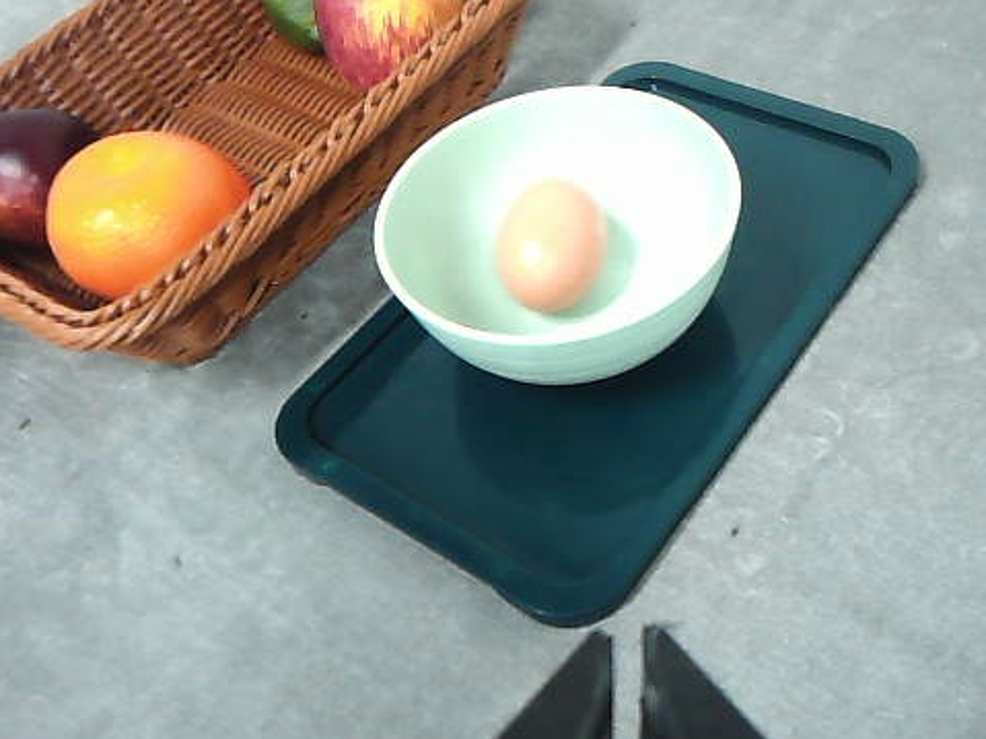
Q1. What's the grasp width for the egg? Give it in cm. Just the number.
A1. 4.4

Q2. how far between the egg @ [554, 227] and the basket @ [175, 48]
Give it in cm. Just the number.
A2. 25.7

Q3. which one closer to camera, the basket or the orange?
A3. orange

